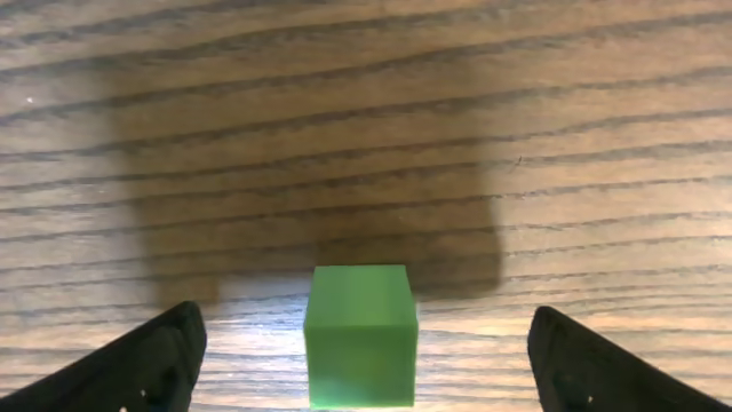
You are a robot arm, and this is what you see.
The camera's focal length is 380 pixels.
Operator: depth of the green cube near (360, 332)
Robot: 3.2 inches
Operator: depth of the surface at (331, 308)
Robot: 3.3 inches
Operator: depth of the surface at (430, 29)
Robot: 3.7 inches
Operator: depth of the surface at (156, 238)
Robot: 4.4 inches
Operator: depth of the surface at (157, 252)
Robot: 4.4 inches
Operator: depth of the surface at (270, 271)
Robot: 4.5 inches
